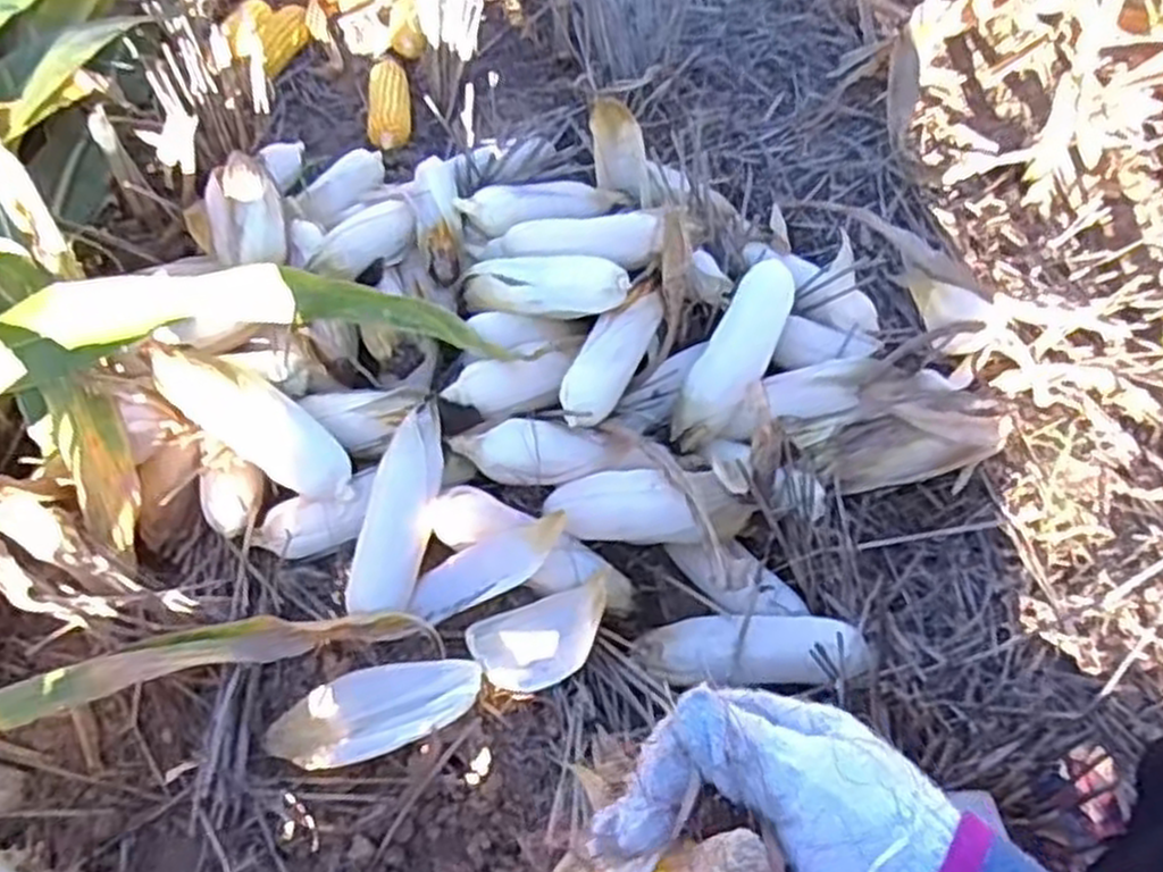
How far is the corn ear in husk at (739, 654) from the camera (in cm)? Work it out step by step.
Endpoints: (632, 652), (874, 654)
Real size: about 21.5 cm
Apparent size = sqrt((874 - 632)^2 + (654 - 652)^2) = 242 px
Focal length: about 910 px
Distance = focal length * real size / apparent size = 910 * 21.5 / 242 = 80.8 cm
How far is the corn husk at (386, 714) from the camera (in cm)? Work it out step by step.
Endpoints: (266, 751), (481, 666)
Real size: about 19.8 cm
Apparent size = sqrt((481 - 266)^2 + (751 - 666)^2) = 231 px
Distance = focal length * real size / apparent size = 910 * 19.8 / 231 = 78.0 cm
